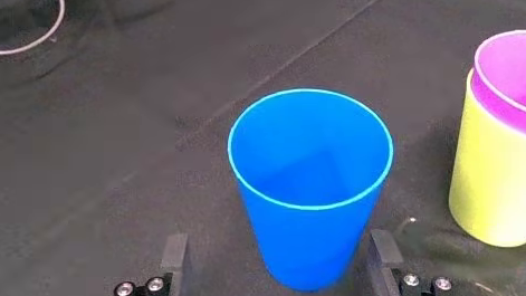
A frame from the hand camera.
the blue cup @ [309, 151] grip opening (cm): 6.0
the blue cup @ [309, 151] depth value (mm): 218
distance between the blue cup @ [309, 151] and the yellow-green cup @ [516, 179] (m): 0.089
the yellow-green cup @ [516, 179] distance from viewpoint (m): 0.181
